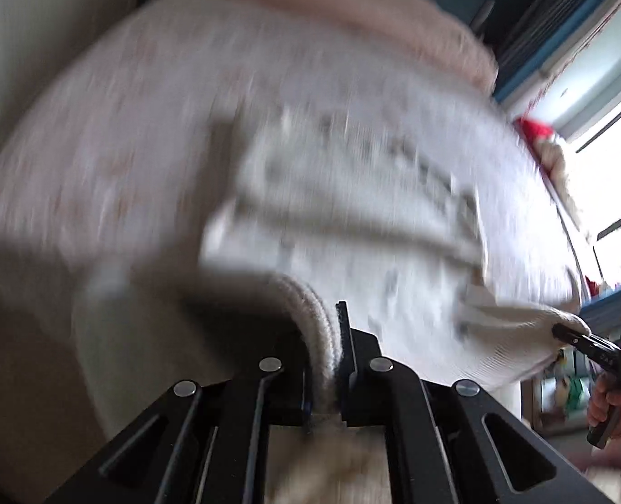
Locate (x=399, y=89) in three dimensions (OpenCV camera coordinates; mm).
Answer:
(277, -511, 740)

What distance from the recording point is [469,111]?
98.7cm

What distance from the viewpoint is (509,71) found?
1431 mm

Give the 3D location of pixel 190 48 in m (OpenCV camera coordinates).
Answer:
(-0.266, -0.432, 0.443)

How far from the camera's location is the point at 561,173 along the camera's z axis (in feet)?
4.288

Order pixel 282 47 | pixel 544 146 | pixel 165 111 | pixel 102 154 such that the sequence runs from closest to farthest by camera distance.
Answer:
1. pixel 102 154
2. pixel 165 111
3. pixel 282 47
4. pixel 544 146

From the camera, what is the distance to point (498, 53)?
1.469 m

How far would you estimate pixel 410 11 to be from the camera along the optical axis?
0.970 metres

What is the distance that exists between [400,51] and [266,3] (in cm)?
63.1

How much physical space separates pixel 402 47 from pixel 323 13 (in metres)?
0.436

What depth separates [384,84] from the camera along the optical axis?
27.77 inches

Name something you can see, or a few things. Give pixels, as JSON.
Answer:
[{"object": "small cream knitted garment", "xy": [349, 214]}]

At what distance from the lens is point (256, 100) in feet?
1.482

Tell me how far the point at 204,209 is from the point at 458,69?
1610 millimetres

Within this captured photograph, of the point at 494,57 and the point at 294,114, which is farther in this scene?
the point at 494,57

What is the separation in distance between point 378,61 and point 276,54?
0.443 m

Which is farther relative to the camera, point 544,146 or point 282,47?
point 544,146

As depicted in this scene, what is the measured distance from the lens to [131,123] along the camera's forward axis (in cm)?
32.8
